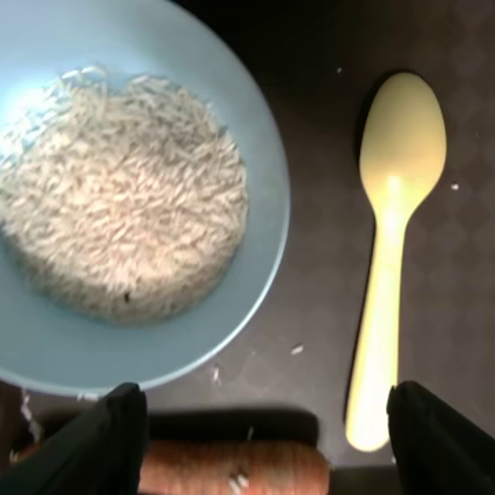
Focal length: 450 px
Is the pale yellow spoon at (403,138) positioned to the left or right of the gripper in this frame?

Right for the pale yellow spoon at (403,138).

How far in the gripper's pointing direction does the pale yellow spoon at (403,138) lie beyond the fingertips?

9.7 centimeters along the approach axis.

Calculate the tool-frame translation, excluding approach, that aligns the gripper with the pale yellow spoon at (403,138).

Move 5.3 centimeters to the right and 3.6 centimeters up.

